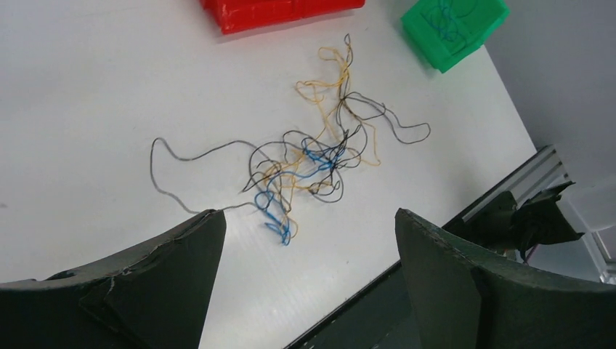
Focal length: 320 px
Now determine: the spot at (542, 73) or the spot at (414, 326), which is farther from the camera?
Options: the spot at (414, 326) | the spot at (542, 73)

the spot at (542, 73)

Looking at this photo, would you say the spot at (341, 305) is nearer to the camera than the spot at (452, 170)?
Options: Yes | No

Yes

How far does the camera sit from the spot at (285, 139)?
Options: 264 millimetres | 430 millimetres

430 millimetres

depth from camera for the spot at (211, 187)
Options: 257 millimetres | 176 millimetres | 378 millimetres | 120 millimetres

378 millimetres

